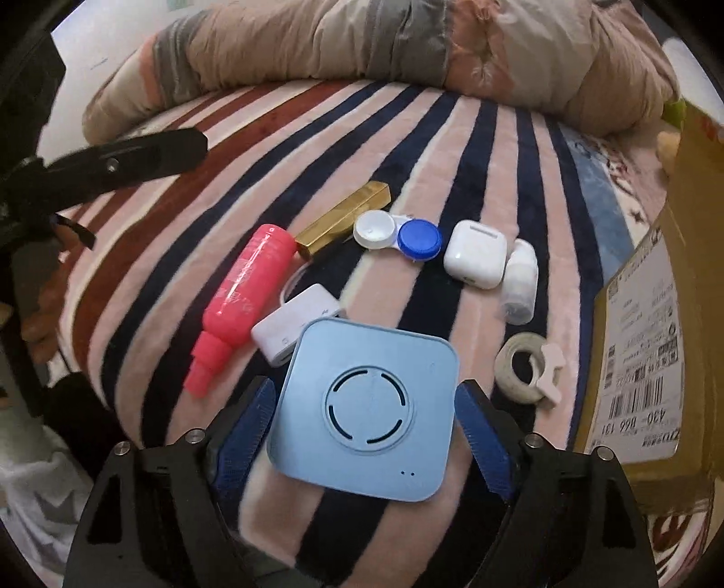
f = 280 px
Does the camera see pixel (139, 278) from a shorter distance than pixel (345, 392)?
No.
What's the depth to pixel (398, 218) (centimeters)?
~19.4 centimetres.
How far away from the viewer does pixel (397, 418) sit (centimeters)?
~11.7 centimetres.
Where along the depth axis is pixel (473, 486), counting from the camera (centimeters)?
~11.6 centimetres.
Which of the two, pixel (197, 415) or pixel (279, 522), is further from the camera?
Pixel (197, 415).
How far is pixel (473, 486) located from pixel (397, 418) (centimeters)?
~6.2 centimetres.
